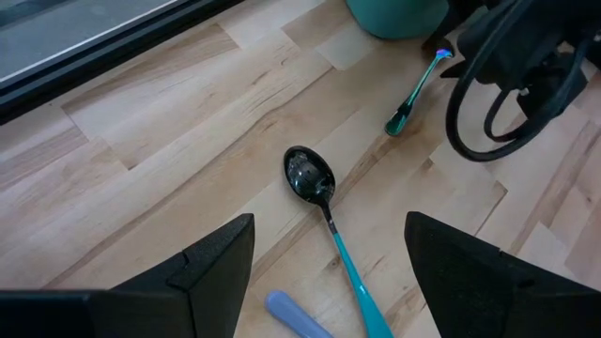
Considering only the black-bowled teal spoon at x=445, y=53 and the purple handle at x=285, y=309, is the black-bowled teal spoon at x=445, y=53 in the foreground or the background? the background
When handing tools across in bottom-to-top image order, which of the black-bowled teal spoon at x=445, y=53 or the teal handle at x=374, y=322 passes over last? the black-bowled teal spoon
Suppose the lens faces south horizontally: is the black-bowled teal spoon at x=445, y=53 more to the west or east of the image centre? west
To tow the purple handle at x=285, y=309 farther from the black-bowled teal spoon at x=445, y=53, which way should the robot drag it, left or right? left
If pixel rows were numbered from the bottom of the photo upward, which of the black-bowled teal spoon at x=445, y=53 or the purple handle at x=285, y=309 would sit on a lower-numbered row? the purple handle
